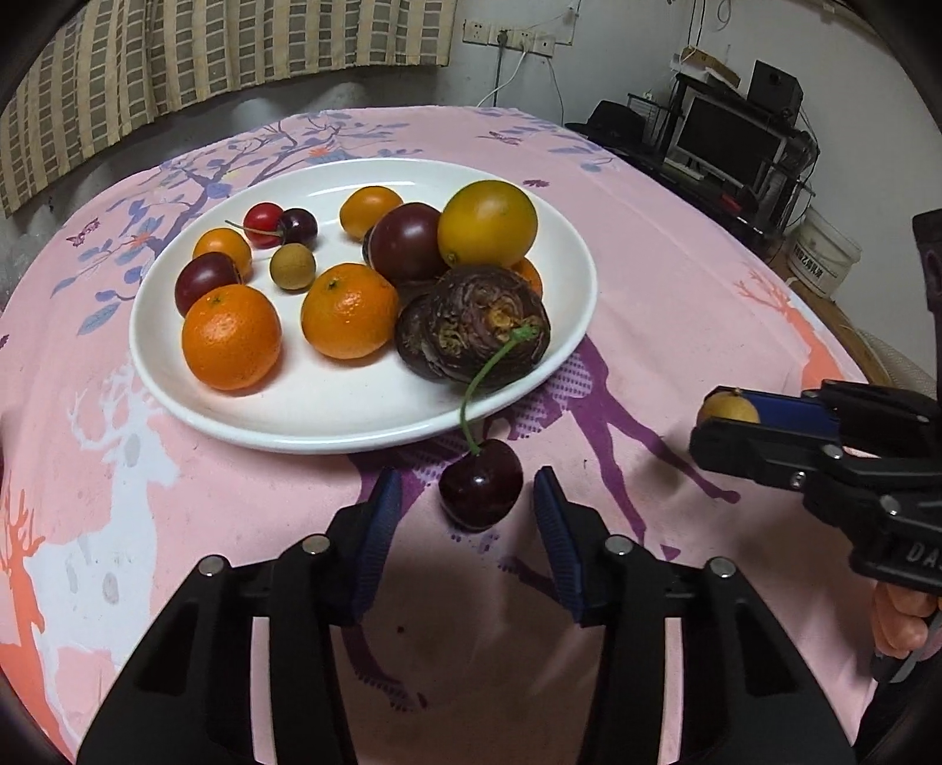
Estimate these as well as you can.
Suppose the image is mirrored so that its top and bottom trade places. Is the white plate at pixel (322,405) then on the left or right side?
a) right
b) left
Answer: b)
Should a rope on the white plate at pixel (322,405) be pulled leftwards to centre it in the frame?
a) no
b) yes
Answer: a)
